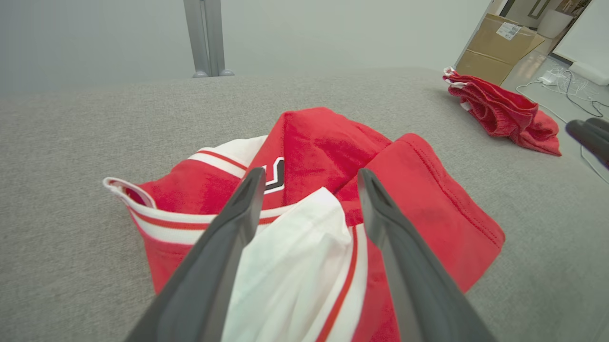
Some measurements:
The garment @ <324, 151> is how far from the camera? Roughly is fine.
=> 183 millimeters
Estimate how far from the lens the point at <286, 256> is. Roughly is fine.
=> 122 millimeters
I'd like the distance from the camera to the point at <487, 219>. Roughly is fine.
=> 201 millimeters
Is it the case that the point at <303, 29> is closer to the camera than the point at <206, 156>? Write 1 for yes and 0 for no.
=> 0
So is the point at <526, 270> further from the camera than 400 millimeters, would you say? Write 1 for yes and 0 for no.
=> 0
Which is closer to where the photo was taken from, the point at <392, 241> or the point at <505, 323>?
=> the point at <392, 241>
Between the garment @ <324, 151> and the point at <392, 241>, what's the distance? Roughly is fine.
=> 117 millimeters
